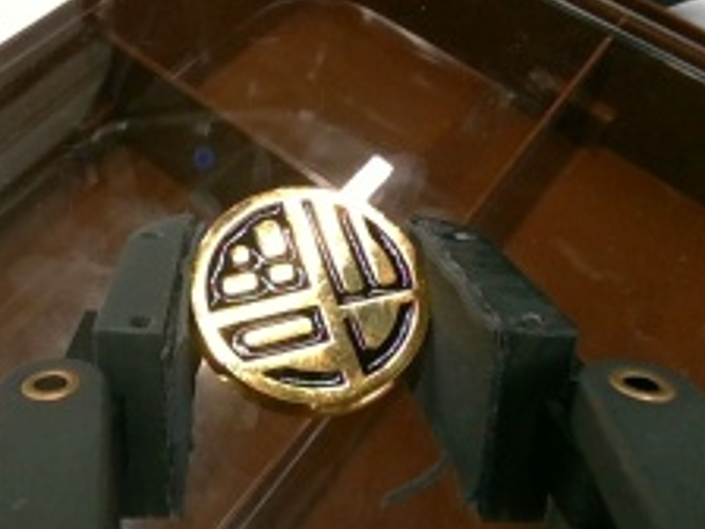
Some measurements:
depth at the round gold knob near (306, 294):
9.2 cm.
estimated depth of the surface at (461, 376):
8.6 cm.
lens-to-surface at (275, 316) distance:
9.0 cm.
